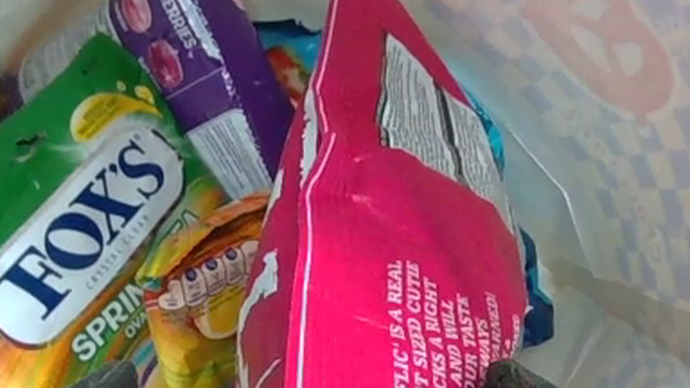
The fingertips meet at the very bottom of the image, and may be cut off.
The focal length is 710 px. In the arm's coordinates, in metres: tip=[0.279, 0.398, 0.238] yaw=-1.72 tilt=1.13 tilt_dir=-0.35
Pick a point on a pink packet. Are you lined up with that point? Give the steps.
Pink packet: pixel (385, 308)
Where the gripper would land if lowered straight down: (310, 373)
Offset right in the image ≈ 0.010 m
Offset up in the image ≈ 0.013 m
Image right, in the arm's axes = (cos(yaw), sin(yaw)) = (cos(-1.72), sin(-1.72)) = (-0.149, -0.989)
Image up, in the arm's axes = (-sin(yaw), cos(yaw)) = (0.989, -0.149)
Move = offset right × image right + offset up × image up = 0.010 × (-0.149, -0.989) + 0.013 × (0.989, -0.149) = (0.011, -0.012) m
Target = tip + move = (0.279, 0.398) + (0.011, -0.012) = (0.290, 0.386) m
Distance to move = √(0.011² + (-0.012)²) = 0.016 m
Lined up (within 0.02 m)? 0.016 < 0.02, so yes
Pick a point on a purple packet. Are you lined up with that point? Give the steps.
Purple packet: pixel (200, 38)
Where the gripper would land if lowered straight down: (310, 373)
Offset right in the image ≈ -0.010 m
Offset up in the image ≈ 0.116 m
Image right, in the arm's axes = (cos(yaw), sin(yaw)) = (cos(-1.72), sin(-1.72)) = (-0.149, -0.989)
Image up, in the arm's axes = (-sin(yaw), cos(yaw)) = (0.989, -0.149)
Move = offset right × image right + offset up × image up = -0.010 × (-0.149, -0.989) + 0.116 × (0.989, -0.149) = (0.116, -0.007) m
Target = tip + move = (0.279, 0.398) + (0.116, -0.007) = (0.395, 0.391) m
Distance to move = √(0.116² + (-0.007)²) = 0.116 m
Lined up (within 0.02 m)? 0.116 ≥ 0.02, so no
